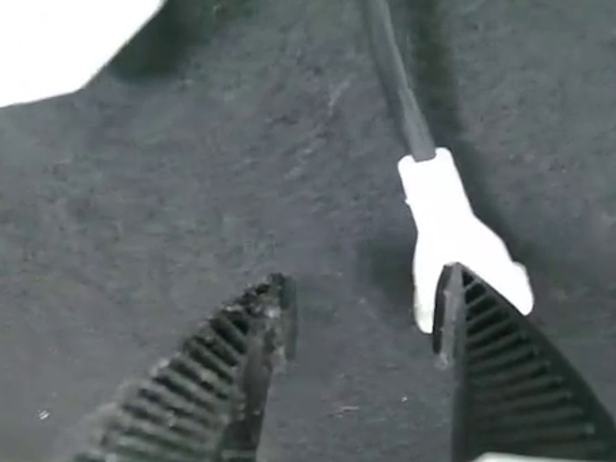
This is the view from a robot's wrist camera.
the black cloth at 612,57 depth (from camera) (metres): 0.11
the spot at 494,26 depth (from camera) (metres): 0.11
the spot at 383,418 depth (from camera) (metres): 0.16
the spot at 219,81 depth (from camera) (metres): 0.12
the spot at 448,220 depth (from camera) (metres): 0.12
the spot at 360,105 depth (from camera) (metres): 0.12
